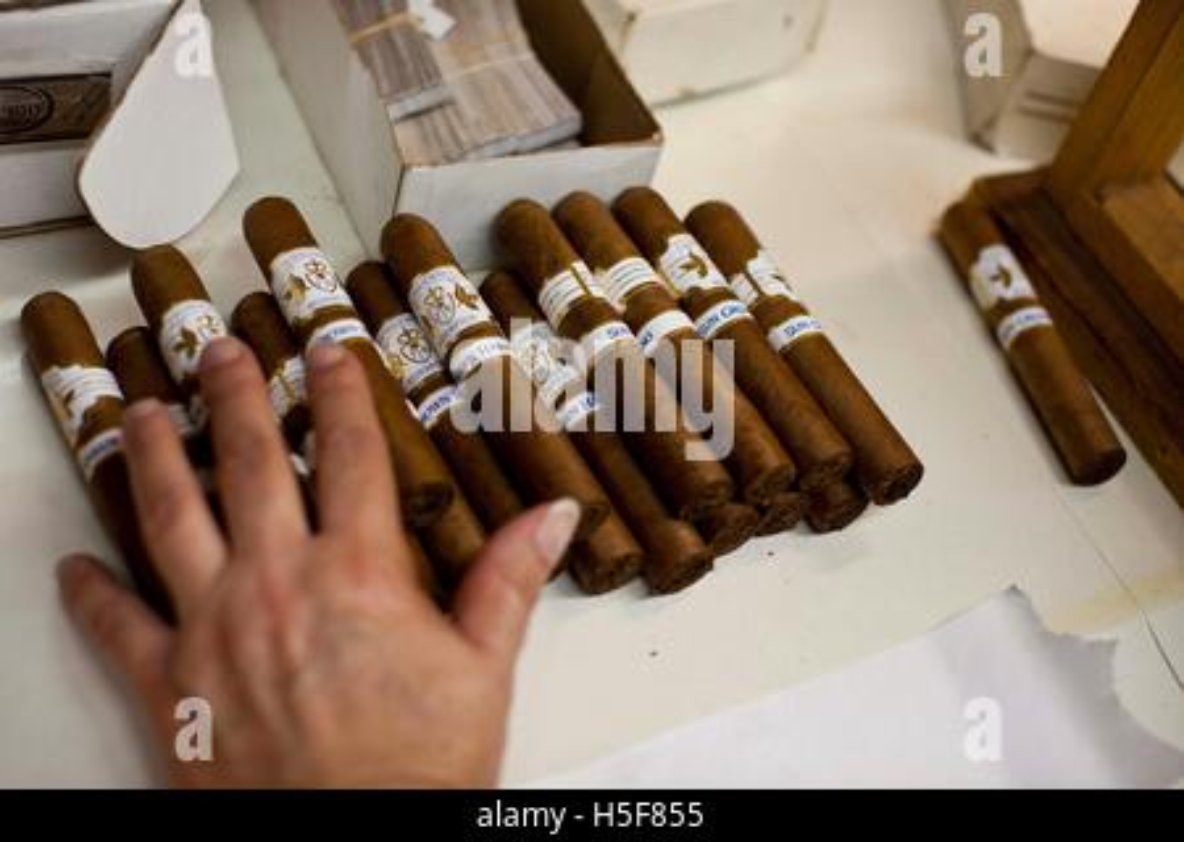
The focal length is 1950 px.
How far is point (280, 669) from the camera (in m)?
0.504
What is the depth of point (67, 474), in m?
0.594
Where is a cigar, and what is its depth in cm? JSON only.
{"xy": [345, 330], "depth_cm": 59.7}
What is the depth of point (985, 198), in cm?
73.0
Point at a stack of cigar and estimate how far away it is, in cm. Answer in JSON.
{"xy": [522, 380], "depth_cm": 60.2}
